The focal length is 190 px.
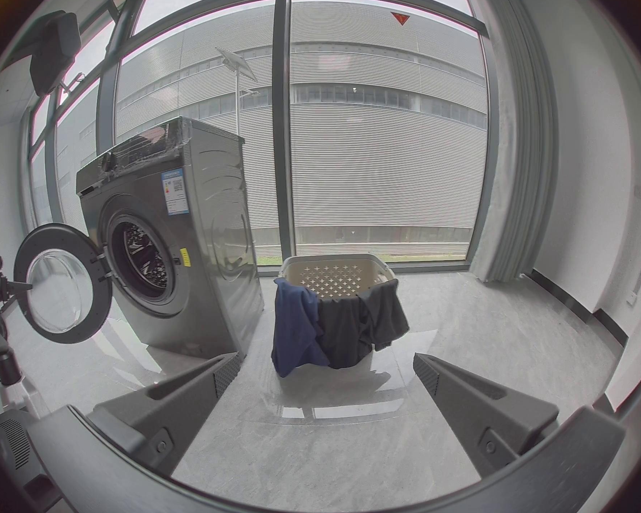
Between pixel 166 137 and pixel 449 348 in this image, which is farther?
pixel 449 348

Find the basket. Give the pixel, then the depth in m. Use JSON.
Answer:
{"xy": [336, 276], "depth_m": 0.796}

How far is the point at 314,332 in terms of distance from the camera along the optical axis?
1.758ft

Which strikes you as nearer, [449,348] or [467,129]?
[449,348]

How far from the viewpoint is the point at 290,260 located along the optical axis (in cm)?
73.5

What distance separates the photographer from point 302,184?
1134mm

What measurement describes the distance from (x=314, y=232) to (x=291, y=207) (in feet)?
0.794

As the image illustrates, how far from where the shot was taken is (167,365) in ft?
1.948

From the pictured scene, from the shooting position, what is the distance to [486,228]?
1.049m

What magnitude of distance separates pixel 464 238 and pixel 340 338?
141.4 cm

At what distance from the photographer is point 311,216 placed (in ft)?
4.016

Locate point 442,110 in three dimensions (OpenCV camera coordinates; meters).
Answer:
(0.799, -0.971, 0.904)

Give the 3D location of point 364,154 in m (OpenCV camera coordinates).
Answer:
(0.268, -0.631, 1.055)

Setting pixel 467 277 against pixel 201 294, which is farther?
pixel 467 277

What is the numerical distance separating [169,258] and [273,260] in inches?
34.71

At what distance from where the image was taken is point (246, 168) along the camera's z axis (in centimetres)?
104.5

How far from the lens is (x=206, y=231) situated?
0.468m

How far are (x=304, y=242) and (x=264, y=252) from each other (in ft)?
0.967
